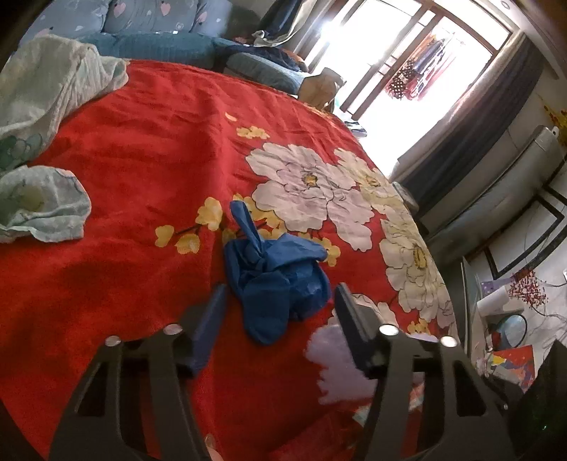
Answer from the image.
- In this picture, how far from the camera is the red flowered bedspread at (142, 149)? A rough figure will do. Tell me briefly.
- From the viewpoint of this photo, the red flowered bedspread at (142, 149) is 14 cm away.
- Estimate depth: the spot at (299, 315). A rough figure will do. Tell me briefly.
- Relative to the camera, the spot at (299, 315) sits at a depth of 12 cm.
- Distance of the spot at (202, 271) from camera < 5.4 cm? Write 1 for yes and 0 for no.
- 0
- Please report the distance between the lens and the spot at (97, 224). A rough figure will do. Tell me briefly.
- The spot at (97, 224) is at a depth of 10 cm.
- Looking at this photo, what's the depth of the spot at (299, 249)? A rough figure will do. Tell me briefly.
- Seen from the camera, the spot at (299, 249) lies at a depth of 13 cm.
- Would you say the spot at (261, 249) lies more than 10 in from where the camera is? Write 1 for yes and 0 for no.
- 0
